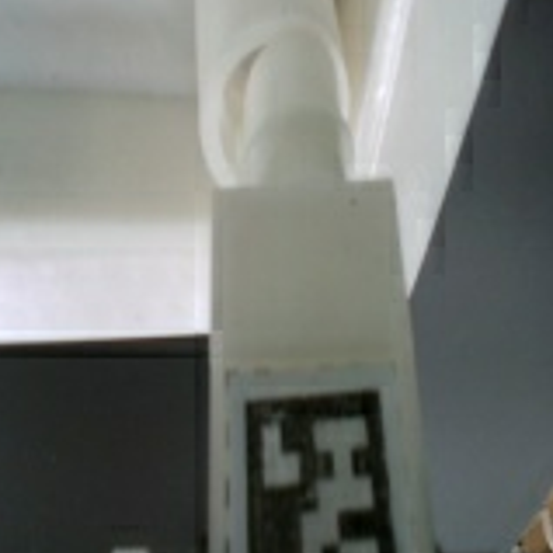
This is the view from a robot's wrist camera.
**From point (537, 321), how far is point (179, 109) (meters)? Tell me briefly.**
Straight-line distance, point (537, 321) to point (179, 109): 0.158 meters.

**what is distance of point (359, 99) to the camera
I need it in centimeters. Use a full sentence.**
Seen from the camera, point (359, 99) lies at a depth of 12.4 centimeters.

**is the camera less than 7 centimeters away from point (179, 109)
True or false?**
false

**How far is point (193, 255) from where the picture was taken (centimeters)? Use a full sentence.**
Point (193, 255) lies at roughly 13.8 centimeters from the camera.

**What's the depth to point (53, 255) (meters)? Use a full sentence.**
The distance from the camera to point (53, 255) is 0.132 meters.

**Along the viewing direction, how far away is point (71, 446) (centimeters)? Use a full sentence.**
From the lens, point (71, 446) is about 22.4 centimeters away.

